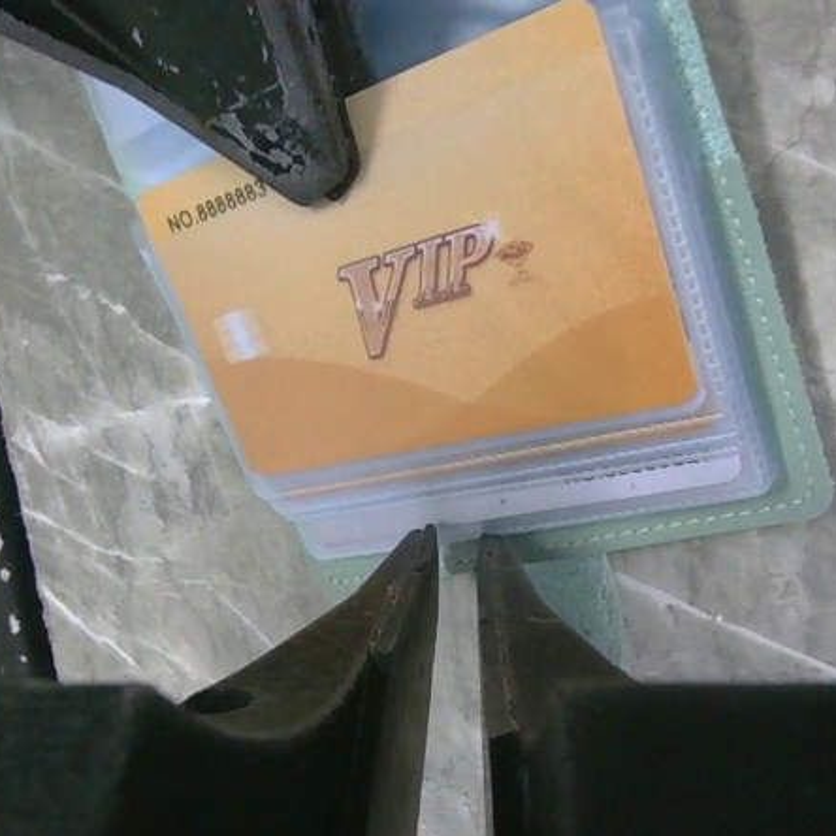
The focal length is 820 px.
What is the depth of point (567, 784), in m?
0.032
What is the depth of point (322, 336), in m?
0.134
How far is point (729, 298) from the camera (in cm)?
12.3
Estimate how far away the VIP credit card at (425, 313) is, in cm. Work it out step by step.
True size ≈ 5.5 cm
Edge pixels: (362, 92), (463, 444)
Size in pixels = √((463 - 362)² + (444 - 92)²) = 366 px
Distance = focal length · true size / size in pixels = 820 · 5.5 / 366 = 12.3 cm
